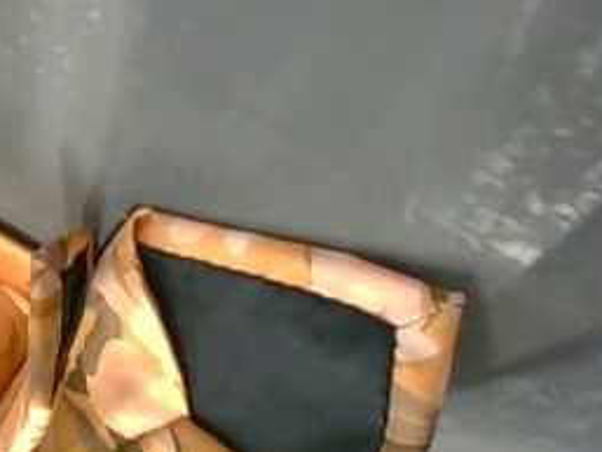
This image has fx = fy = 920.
Is the spot at (52, 324) less than 9 centimetres away from where the picture was taken? Answer yes or no.
Answer: No.
What's the distance from my viewpoint to the spot at (336, 441) in cm? Roughly is fine. Just the number.
Answer: 14
Could you tell me how far apart the spot at (340, 382) and the spot at (193, 62) really are in cm? Roughly is fine. Just the number.
Answer: 5
How far are the spot at (413, 411) and the spot at (263, 237) from each other in cm? Roughly is fine. Just the number.
Answer: 3
dist the spot at (411, 439) to the spot at (52, 324) in cm? Roughly is fine. Just the number.
Answer: 6
Find the distance between the spot at (413, 411) and the camera. [cm] Roughly is fine. Just the number.
Answer: 13
Give me the depth of the spot at (263, 237). [cm] Roughly is fine. Just the number.
Answer: 13
